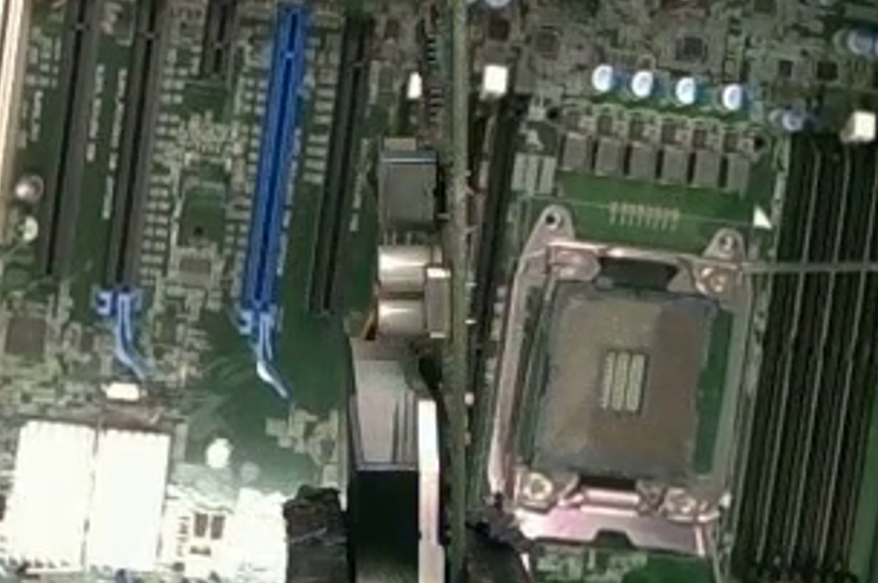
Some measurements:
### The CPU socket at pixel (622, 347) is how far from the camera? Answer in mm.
The CPU socket at pixel (622, 347) sits about 353 mm away.

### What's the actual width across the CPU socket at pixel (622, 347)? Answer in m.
The CPU socket at pixel (622, 347): about 0.077 m.

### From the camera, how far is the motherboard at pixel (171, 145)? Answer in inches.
13.4 in or so.

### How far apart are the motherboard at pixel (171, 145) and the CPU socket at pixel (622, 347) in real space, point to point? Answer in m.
It's about 0.152 m.

